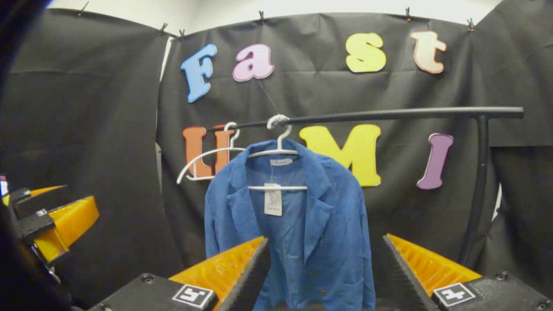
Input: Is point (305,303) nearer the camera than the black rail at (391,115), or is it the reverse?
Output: black rail at (391,115)
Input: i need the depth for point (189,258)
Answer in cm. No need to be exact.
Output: 112
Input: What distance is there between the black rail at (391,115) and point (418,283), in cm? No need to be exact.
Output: 32
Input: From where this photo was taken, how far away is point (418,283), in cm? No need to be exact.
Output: 7
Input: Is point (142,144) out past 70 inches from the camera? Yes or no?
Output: no
